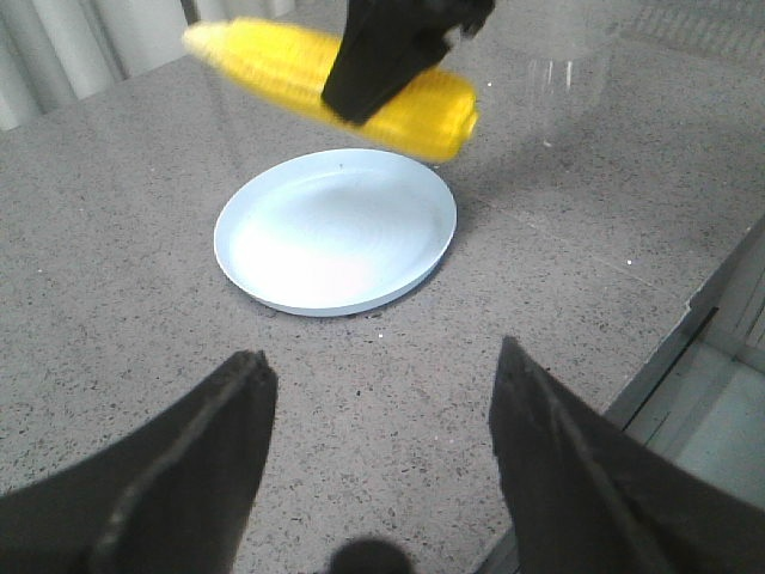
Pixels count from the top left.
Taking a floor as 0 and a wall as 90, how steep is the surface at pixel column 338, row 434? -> 0 deg
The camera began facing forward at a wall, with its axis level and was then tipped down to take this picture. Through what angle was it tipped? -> 46 deg
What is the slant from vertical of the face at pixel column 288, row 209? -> 86 deg
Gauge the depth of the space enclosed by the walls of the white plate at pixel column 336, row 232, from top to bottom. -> 1.6 cm
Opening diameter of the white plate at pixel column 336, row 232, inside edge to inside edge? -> 17.5 cm
